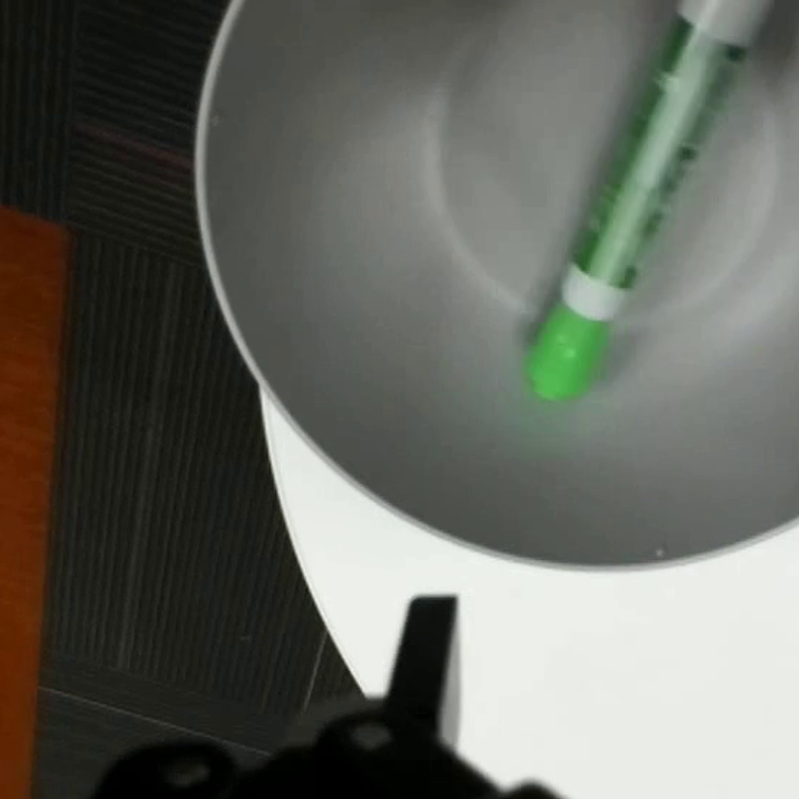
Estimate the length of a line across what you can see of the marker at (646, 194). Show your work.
Physical span ~ 1.9 cm
Endpoints: (604, 175), (671, 206)
Span in the image = sqrt((671 - 604)**2 + (206 - 175)**2) = 74 px
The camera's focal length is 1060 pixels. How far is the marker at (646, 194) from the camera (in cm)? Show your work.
Distance from the camera = focal length * physical span / span in the image = 1060 * 1.9 / 74 = 27.2 cm
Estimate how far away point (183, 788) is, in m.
0.106
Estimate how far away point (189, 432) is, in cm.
120.9
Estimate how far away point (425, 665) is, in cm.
13.6
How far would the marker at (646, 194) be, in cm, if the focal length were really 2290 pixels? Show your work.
Distance from the camera = focal length * physical span / span in the image = 2290 * 1.9 / 74 = 58.8 cm
